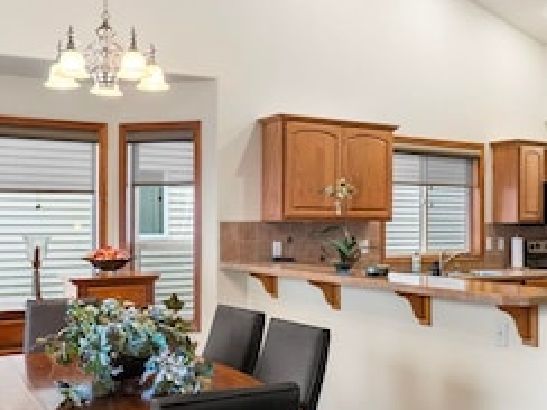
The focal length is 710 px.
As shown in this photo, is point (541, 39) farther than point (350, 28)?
Yes

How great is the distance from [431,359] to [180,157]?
2576 millimetres

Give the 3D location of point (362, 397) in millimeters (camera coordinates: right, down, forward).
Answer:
(524, 1139, 4134)

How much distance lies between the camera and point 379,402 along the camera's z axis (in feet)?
13.1

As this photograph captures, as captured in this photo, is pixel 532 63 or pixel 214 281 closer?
pixel 214 281

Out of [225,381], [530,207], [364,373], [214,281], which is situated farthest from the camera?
[530,207]

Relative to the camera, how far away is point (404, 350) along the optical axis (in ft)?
12.4

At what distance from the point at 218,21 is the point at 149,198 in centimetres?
139

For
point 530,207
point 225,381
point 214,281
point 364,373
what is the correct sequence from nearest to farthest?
point 225,381
point 364,373
point 214,281
point 530,207

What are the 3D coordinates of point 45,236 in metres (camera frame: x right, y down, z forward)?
(-1.62, 0.23, 5.11)

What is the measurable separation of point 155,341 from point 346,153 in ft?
10.5

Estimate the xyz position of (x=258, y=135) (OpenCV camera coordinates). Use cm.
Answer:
(-11, -51, 534)

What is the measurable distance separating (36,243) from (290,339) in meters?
2.82

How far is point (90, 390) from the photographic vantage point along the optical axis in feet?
8.08

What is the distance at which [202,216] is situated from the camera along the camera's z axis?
526cm

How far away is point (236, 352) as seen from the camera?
318 centimetres

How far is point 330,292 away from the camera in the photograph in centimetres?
432

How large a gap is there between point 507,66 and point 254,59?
2.85 metres

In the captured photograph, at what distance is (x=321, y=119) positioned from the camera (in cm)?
529

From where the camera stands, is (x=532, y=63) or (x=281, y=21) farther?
(x=532, y=63)

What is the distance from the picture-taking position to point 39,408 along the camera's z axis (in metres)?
2.41

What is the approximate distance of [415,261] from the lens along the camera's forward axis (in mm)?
6405

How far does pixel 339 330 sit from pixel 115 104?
236 centimetres
